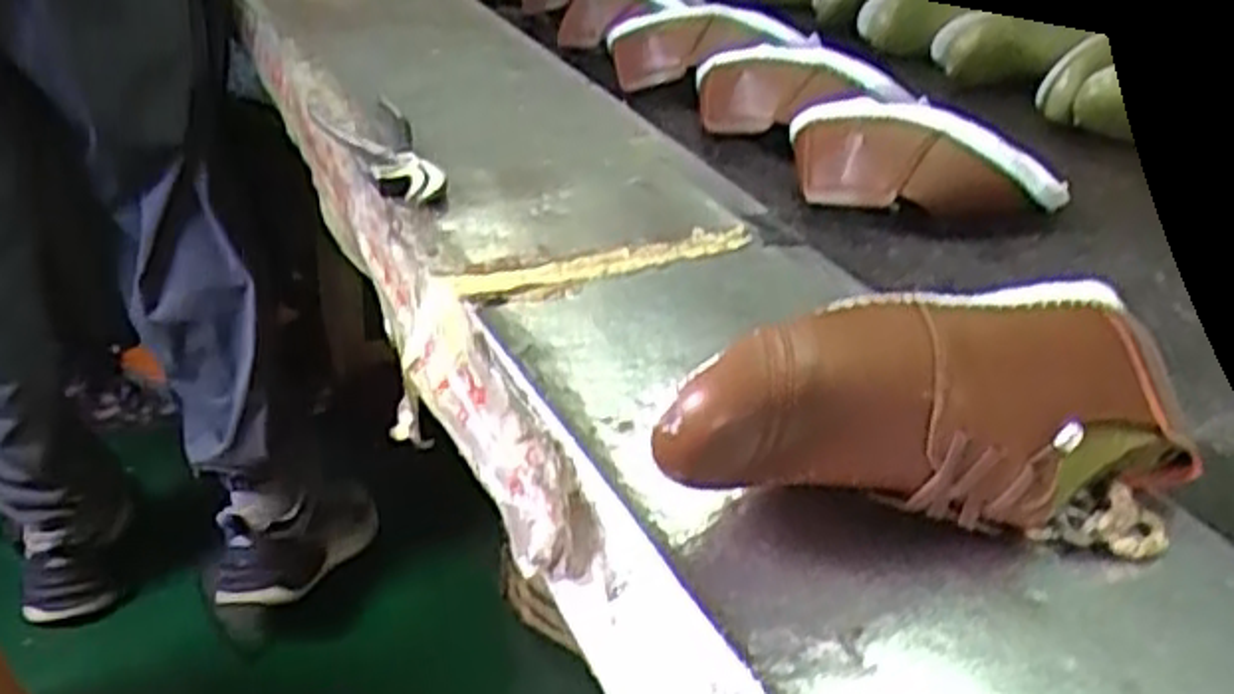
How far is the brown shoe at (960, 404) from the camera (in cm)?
45.7
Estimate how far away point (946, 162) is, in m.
0.76
